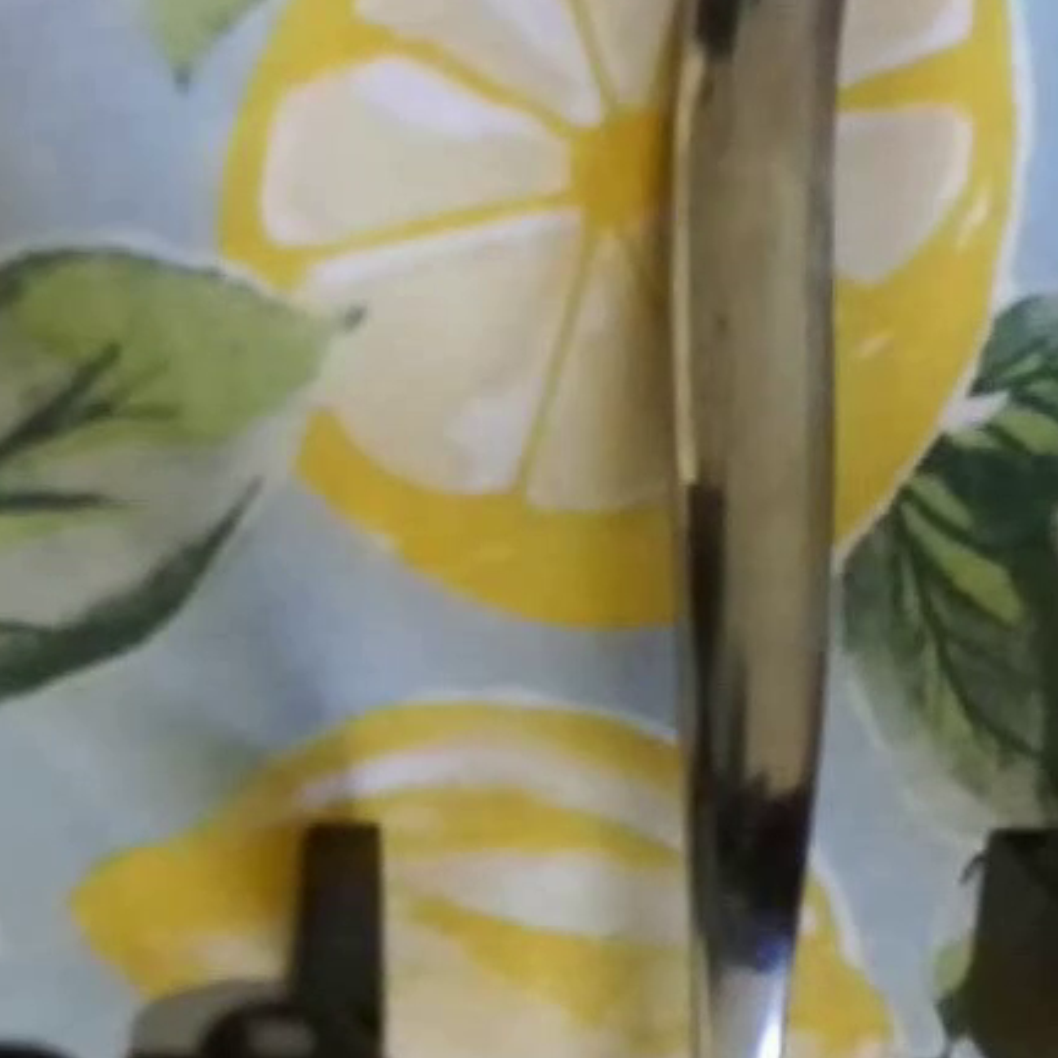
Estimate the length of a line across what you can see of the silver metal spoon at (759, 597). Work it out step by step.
Physical span ≈ 1.4 cm
Edge pixels: (682, 594), (826, 601)
Apparent span = √((826 − 682)² + (601 − 594)²) = 144 px
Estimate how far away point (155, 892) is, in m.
0.165
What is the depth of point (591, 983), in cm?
18.1
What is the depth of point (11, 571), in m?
0.154
